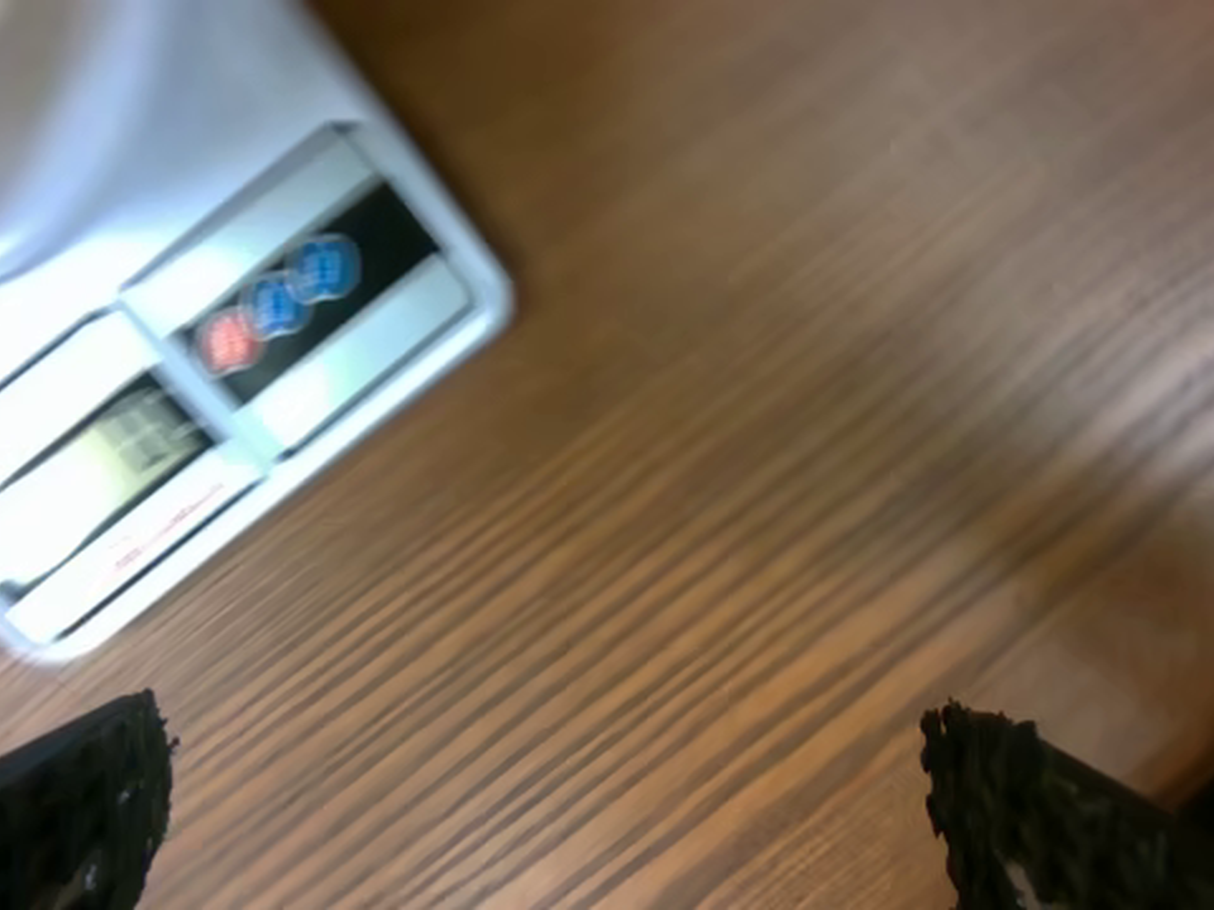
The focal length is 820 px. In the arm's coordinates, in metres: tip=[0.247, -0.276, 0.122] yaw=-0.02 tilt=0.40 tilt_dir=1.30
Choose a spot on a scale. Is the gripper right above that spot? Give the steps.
Scale: at (74, 375)
Spot straight below the gripper: (512, 544)
Gap right in the picture ≈ -0.104 m
Gap up in the picture ≈ 0.046 m
Picture right, in the arm's axes = (cos(yaw), sin(yaw)) = (cos(-0.02), sin(-0.02)) = (1.000, -0.020)
Picture up, in the arm's axes = (-sin(yaw), cos(yaw)) = (0.020, 1.000)
Move = gap right * picture right + gap up * picture up = -0.104 * (1.000, -0.020) + 0.046 * (0.020, 1.000) = (-0.103, 0.048) m
Target = tip + move = (0.247, -0.276) + (-0.103, 0.048) = (0.144, -0.228) m
Distance to move = sqrt((-0.103)^2 + 0.048^2) = 0.114 m
Lined up (within 0.02 m)? 0.114 >= 0.02, so no
